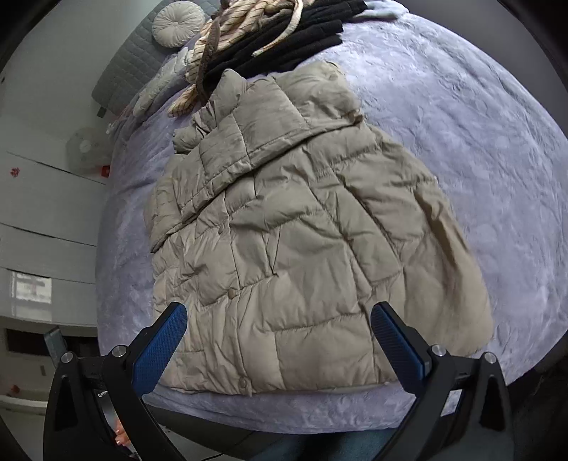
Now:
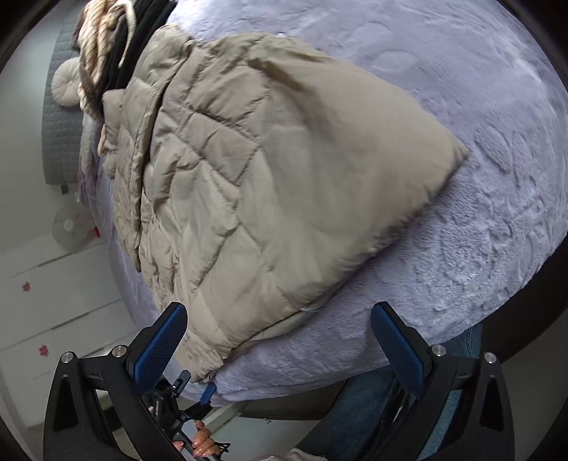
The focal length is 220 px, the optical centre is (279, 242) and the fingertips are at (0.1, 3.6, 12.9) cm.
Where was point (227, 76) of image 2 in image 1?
[395, 190]
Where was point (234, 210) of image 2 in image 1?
[362, 300]
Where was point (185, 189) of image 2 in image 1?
[304, 246]
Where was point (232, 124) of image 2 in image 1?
[389, 238]
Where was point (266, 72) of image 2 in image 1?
[430, 222]
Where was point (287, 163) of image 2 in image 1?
[422, 300]
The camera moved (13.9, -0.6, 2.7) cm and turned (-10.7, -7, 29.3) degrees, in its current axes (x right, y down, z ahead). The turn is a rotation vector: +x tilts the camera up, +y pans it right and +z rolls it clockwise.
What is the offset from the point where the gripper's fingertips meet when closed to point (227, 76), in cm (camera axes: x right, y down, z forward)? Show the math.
Match in image 1: (395, 190)
Lens distortion: too large to triangulate
Estimated depth ≈ 13.7 cm
Right of the camera ≈ -4.2 cm
Down from the camera ≈ -13.6 cm
Offset = (right, down, depth) - fingertips = (-4.2, -13.6, 13.7) - (0.1, 3.6, 12.9) = (-4.3, -17.2, 0.8) cm
If I closed now, would that point be between the fingertips? no
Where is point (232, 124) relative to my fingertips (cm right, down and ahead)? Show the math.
Match in image 1: (389, 238)
Lens distortion: too large to triangulate
Estimated depth ≈ 14.4 cm
Right of the camera ≈ -3.5 cm
Down from the camera ≈ -8.8 cm
Offset = (right, down, depth) - fingertips = (-3.5, -8.8, 14.4) - (0.1, 3.6, 12.9) = (-3.6, -12.4, 1.5) cm
If I closed now, would that point be between the fingertips? no
